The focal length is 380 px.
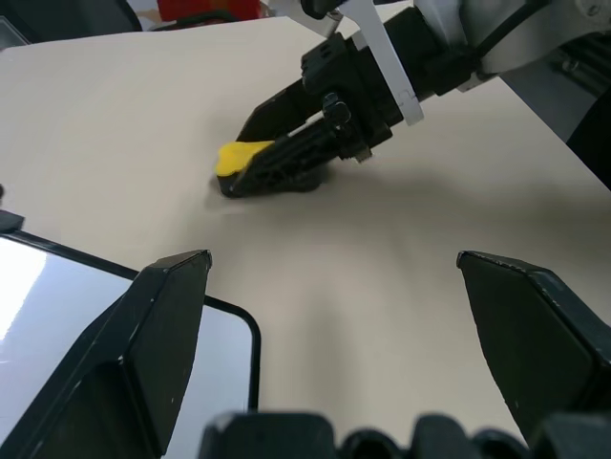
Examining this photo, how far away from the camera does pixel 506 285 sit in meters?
0.080

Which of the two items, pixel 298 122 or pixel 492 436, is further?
pixel 298 122

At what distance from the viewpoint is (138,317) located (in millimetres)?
63

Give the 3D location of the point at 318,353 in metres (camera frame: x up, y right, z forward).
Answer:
(-0.062, 0.006, 0.190)

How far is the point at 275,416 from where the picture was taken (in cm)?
5.3

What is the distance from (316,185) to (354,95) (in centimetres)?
7.7

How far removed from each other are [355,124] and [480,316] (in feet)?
0.482

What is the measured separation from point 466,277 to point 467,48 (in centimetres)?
15.5

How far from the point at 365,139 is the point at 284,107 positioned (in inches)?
2.24

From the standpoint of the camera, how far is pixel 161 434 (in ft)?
0.222

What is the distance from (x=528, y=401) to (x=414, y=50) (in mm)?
184

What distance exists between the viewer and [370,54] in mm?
199

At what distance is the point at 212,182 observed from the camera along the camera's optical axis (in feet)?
0.920

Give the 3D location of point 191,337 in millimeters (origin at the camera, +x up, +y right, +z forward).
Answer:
(-25, -26, 87)

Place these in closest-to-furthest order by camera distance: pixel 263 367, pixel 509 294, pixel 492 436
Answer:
pixel 492 436
pixel 509 294
pixel 263 367

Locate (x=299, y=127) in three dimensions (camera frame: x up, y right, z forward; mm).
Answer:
(67, -4, 245)

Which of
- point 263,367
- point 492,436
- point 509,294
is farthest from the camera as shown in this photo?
point 263,367

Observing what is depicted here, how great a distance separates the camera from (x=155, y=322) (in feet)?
0.216

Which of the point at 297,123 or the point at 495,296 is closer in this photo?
the point at 495,296

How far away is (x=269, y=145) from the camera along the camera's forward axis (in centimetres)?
23.3

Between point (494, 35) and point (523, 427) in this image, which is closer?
point (523, 427)

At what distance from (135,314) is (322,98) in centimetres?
18.7

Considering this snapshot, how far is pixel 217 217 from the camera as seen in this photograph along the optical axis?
0.843ft
